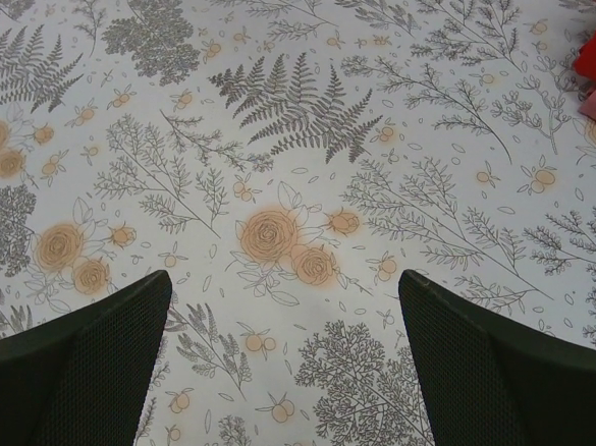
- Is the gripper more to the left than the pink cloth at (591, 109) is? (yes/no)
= Yes.
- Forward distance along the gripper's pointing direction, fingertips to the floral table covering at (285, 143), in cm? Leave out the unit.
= 17.9
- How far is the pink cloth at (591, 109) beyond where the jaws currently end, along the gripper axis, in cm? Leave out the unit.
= 17.1
